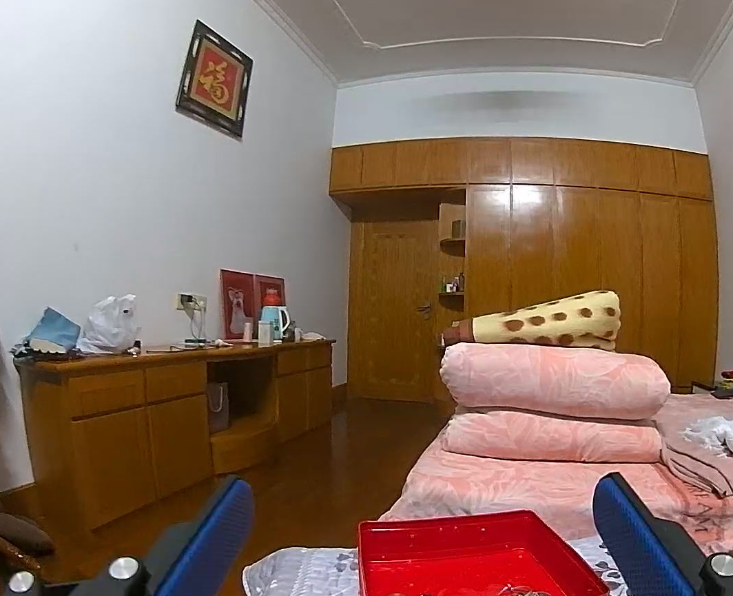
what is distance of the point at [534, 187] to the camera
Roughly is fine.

Approximately 133 in

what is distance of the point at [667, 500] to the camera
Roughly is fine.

Approximately 28 in

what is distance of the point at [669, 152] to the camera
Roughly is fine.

Approximately 117 in

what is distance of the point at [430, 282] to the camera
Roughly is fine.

Approximately 161 in

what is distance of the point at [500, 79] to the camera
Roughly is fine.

Approximately 140 in

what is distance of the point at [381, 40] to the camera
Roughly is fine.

Approximately 132 in

